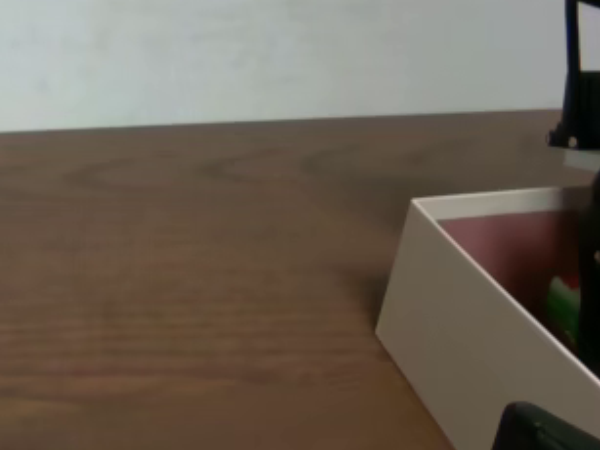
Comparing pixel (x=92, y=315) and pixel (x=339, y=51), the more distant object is pixel (x=339, y=51).
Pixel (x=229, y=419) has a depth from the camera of 318 millimeters.
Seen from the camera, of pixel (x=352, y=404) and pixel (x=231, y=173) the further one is pixel (x=231, y=173).
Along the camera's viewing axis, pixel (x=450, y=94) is 691 millimeters out.
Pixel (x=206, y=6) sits 547 millimeters from the camera.
